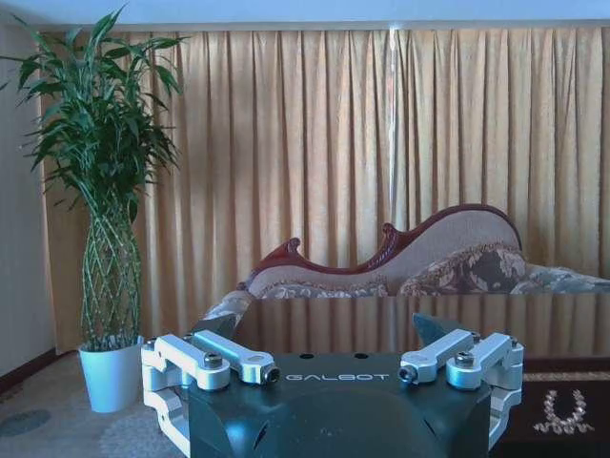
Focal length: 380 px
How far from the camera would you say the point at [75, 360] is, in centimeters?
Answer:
265.2cm
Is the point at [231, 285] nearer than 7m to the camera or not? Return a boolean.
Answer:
true
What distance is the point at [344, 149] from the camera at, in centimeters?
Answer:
271.7cm
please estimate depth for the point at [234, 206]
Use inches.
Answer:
108.6in
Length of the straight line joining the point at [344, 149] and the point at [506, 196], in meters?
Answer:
1.260m
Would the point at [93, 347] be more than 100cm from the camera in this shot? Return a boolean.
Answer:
true
